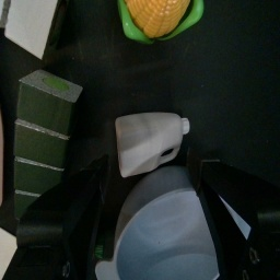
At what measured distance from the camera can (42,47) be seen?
106 millimetres

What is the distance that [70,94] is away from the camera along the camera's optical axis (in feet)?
0.421

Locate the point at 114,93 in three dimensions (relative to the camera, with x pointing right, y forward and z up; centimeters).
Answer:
(-2.4, 15.8, 3.1)

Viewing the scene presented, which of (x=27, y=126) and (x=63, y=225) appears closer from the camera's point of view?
(x=63, y=225)

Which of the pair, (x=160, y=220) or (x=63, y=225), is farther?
(x=160, y=220)

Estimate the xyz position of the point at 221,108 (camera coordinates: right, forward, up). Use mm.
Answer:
(85, 180, 24)

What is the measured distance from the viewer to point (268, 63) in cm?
17.2

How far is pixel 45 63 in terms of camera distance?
14.1 centimetres

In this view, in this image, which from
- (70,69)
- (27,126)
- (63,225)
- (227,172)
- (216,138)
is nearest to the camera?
(63,225)

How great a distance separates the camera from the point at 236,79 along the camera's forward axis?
6.76 inches

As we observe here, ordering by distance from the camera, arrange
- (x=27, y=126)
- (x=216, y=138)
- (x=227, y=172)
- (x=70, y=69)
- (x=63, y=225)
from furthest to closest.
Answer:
(x=216, y=138), (x=70, y=69), (x=27, y=126), (x=227, y=172), (x=63, y=225)

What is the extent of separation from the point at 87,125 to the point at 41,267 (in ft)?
0.359

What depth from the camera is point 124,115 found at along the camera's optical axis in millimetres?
166

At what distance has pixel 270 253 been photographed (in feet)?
0.220

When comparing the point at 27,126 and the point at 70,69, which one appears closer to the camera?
the point at 27,126

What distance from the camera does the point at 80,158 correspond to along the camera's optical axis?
0.174 m

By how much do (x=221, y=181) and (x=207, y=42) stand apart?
0.343 ft

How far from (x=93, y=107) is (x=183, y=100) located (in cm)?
8.7

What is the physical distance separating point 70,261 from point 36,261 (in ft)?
0.048

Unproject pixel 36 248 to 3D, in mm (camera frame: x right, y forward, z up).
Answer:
(-43, 70, -34)

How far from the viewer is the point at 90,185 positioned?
100 mm

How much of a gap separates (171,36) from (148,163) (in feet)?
0.268

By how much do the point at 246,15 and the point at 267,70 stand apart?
50mm
